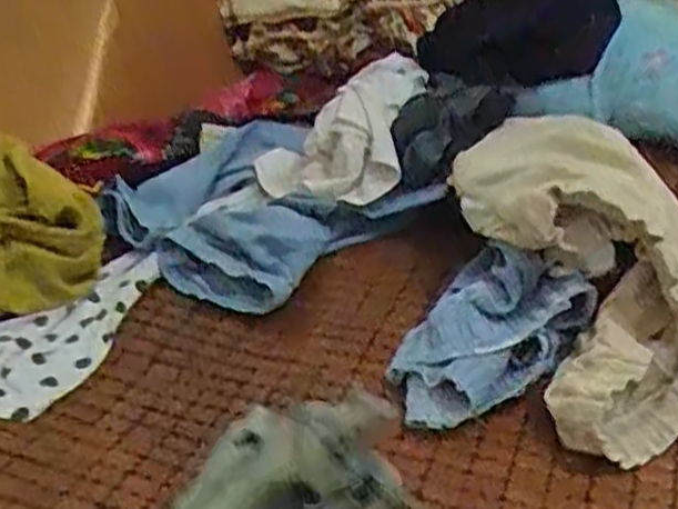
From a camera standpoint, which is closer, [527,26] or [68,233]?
[68,233]

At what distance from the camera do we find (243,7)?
1.229 metres

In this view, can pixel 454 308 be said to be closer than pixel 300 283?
Yes

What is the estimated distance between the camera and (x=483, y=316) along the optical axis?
670 mm

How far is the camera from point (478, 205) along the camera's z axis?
72.5 centimetres

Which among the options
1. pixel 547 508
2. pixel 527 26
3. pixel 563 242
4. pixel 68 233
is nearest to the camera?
pixel 547 508

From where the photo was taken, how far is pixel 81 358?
729 millimetres

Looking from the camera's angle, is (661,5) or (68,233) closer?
(68,233)

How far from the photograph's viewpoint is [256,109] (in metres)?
1.159

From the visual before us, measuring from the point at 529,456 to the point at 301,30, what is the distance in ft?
2.750

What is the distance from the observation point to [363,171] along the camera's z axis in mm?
846

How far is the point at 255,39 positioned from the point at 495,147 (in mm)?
539

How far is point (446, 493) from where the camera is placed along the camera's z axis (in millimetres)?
587

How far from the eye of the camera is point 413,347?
670mm

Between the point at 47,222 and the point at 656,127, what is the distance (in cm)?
67.5

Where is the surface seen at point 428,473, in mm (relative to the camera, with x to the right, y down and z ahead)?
(63, 154, 605)

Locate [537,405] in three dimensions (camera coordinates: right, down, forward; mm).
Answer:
(148, 112, 634)

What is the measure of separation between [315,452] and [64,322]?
446mm

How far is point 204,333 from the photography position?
29.06 inches

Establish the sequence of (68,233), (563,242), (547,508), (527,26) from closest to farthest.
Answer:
(547,508), (563,242), (68,233), (527,26)

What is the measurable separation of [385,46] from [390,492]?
1.035 m

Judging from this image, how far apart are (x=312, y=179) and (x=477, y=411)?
335 millimetres

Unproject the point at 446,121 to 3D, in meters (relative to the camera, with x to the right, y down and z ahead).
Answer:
(0.109, -0.135, 0.872)
